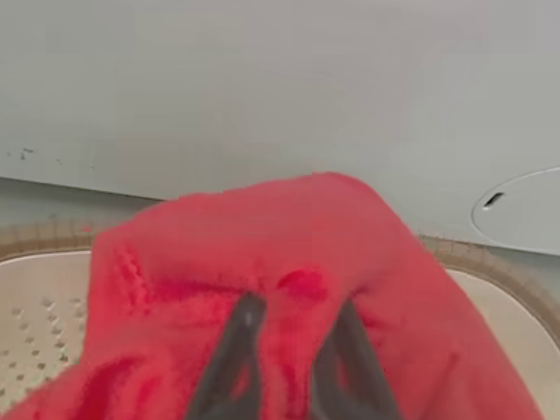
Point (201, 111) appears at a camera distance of 0.347 metres.
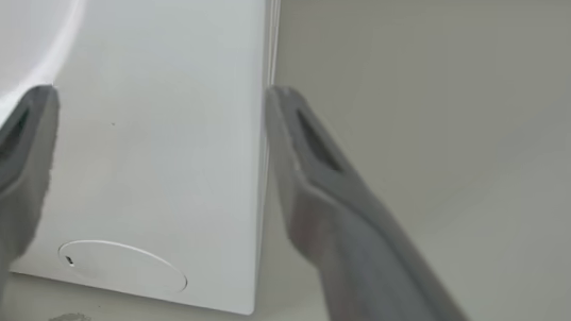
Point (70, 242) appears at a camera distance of 0.426 metres.
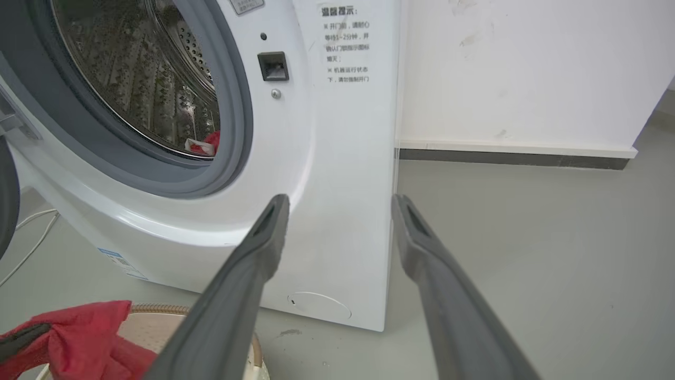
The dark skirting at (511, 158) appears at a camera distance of 0.805 metres.
